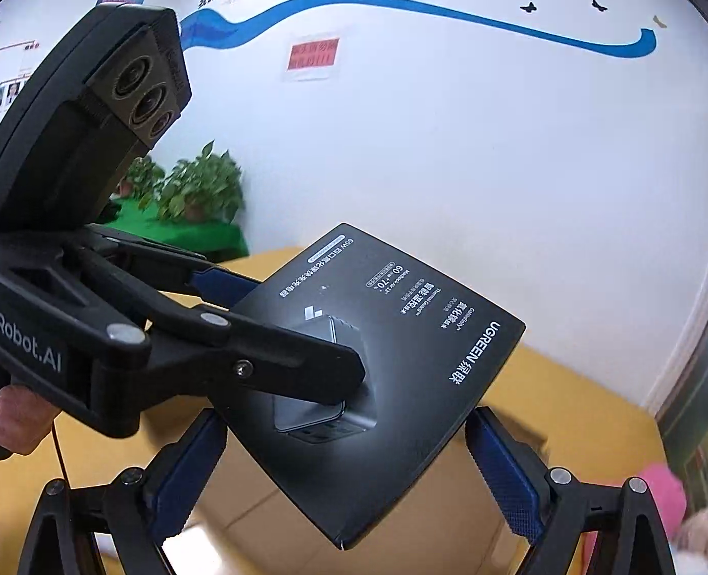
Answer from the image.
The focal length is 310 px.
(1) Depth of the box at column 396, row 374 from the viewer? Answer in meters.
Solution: 0.108 m
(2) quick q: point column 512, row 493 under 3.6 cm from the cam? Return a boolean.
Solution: false
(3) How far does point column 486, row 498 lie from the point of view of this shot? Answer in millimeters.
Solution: 333 mm
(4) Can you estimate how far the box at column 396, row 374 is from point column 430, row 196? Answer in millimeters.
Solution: 839 mm
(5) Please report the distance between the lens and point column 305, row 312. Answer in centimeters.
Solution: 12.4 cm
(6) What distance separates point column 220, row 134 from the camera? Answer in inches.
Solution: 51.0 in
